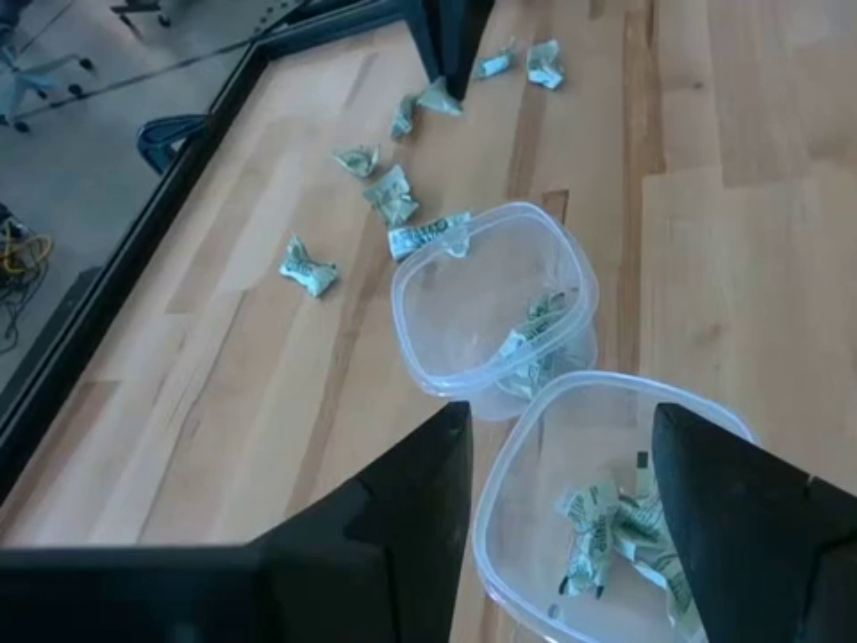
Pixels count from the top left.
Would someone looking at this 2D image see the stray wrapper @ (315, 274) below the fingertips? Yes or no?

No.

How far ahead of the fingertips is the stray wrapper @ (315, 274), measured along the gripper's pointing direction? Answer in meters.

0.265

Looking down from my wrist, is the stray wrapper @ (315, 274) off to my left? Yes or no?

Yes.

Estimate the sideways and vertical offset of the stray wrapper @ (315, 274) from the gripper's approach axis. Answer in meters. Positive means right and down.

-0.138, 0.040

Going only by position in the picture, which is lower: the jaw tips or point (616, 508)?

Point (616, 508).

